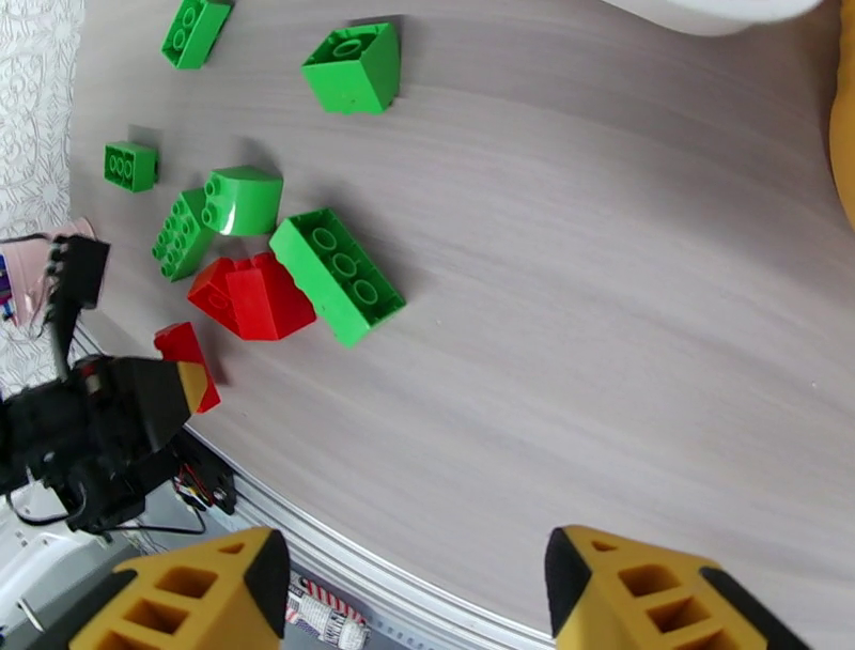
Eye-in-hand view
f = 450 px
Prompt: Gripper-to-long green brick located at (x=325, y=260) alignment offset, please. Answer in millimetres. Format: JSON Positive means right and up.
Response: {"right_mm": -47, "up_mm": 20}

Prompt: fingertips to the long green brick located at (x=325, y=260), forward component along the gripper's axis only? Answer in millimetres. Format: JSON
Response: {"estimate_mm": 137}

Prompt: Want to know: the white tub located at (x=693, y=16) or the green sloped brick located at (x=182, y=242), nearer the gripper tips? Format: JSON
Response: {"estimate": "white tub"}

